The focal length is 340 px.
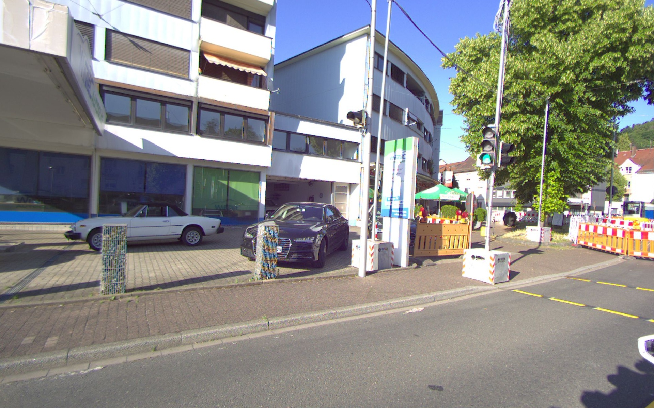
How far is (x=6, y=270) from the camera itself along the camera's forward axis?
6031 mm

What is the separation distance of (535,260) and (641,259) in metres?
4.44

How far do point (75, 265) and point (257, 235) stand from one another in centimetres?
383

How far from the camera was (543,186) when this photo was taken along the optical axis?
16.3m

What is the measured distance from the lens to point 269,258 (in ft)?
20.3

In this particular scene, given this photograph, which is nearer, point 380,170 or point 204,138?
point 380,170

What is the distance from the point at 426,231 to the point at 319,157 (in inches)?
443

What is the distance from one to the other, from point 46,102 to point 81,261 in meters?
5.97

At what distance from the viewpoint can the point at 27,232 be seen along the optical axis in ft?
37.4

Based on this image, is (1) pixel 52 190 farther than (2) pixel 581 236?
No

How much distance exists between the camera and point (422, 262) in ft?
28.6

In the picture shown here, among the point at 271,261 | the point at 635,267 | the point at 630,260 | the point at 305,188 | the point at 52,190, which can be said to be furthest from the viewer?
the point at 305,188

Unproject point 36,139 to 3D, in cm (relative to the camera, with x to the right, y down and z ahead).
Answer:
(-1128, -247, 1291)

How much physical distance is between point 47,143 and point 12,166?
1408 mm

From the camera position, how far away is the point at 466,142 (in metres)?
16.7

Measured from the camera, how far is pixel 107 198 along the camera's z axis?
570 inches

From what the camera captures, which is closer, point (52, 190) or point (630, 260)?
point (630, 260)

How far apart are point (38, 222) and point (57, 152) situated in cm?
279

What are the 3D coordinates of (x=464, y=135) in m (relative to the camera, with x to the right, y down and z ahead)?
(6.72, -3.38, 16.66)

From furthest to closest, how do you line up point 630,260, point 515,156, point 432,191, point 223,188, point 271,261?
point 432,191
point 515,156
point 223,188
point 630,260
point 271,261

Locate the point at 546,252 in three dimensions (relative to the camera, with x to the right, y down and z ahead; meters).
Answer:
(7.64, 1.55, 11.83)

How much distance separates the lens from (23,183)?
13.0m

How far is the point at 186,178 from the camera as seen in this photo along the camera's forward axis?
15.9 metres
